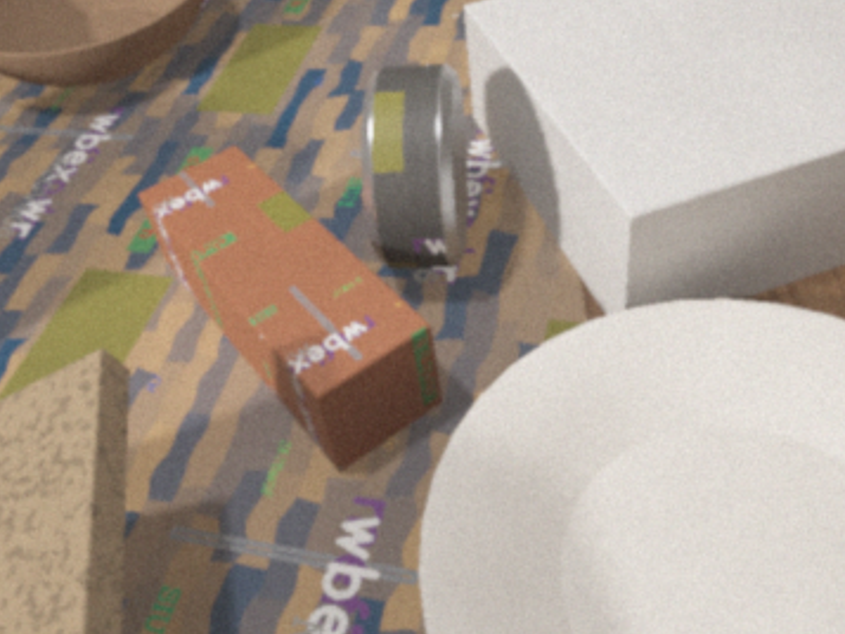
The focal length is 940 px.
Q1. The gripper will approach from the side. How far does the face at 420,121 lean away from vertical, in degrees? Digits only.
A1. 63

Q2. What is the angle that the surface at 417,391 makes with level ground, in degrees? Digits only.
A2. 90

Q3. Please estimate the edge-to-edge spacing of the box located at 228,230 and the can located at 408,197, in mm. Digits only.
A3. 13

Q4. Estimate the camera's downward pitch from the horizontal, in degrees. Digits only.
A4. 48

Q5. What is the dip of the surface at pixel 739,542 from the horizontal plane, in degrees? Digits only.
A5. 0

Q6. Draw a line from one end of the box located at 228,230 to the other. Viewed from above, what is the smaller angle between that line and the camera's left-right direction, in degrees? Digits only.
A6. 53

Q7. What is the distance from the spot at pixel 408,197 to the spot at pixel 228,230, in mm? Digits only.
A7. 76

